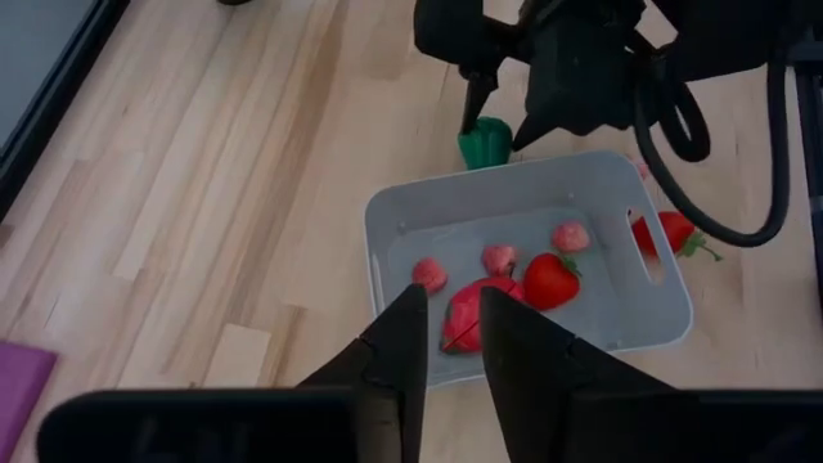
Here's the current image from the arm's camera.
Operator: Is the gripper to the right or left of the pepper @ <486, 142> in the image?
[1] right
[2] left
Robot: 2
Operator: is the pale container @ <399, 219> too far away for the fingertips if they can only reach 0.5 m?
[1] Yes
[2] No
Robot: 2
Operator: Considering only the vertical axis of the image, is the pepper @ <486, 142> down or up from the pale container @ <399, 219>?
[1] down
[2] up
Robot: 2
